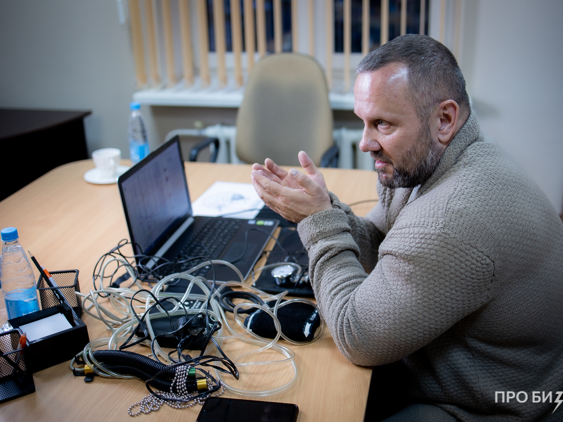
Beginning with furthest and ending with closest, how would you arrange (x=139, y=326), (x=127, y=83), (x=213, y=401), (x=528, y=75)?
(x=127, y=83)
(x=528, y=75)
(x=139, y=326)
(x=213, y=401)

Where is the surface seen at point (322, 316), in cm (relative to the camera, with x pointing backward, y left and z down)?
(-103, -8, 21)

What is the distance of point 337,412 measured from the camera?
85 centimetres

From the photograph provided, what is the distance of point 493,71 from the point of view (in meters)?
2.51

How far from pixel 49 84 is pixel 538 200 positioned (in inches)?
113

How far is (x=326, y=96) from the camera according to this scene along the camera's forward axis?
2.33m

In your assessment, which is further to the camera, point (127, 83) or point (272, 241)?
point (127, 83)

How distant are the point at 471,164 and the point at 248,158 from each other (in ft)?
5.29

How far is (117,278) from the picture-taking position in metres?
1.24

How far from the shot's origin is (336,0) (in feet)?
8.52

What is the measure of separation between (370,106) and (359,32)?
1.84 metres

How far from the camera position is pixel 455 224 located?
0.86 meters

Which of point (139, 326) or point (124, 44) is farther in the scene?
point (124, 44)

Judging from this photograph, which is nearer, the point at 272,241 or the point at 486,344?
the point at 486,344

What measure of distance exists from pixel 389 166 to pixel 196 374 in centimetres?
56

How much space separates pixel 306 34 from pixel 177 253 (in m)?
1.76

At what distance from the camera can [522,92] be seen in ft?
8.25

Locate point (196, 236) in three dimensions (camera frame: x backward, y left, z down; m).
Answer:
(-1.45, 0.24, 0.07)

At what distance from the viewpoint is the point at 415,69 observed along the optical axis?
94cm

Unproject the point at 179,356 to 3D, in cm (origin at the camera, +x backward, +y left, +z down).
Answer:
(-96, 19, 27)

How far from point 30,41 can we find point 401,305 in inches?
113

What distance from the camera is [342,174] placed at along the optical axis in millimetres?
1940

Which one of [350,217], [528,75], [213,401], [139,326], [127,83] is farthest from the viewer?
[127,83]
